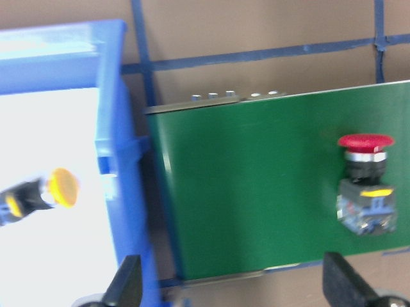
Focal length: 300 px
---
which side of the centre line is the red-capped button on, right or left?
right
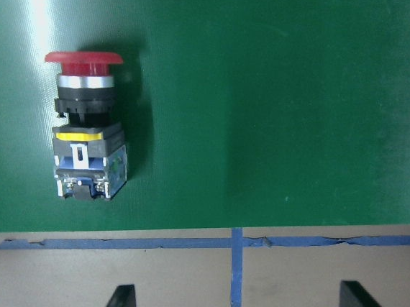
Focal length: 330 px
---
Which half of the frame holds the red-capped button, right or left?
left
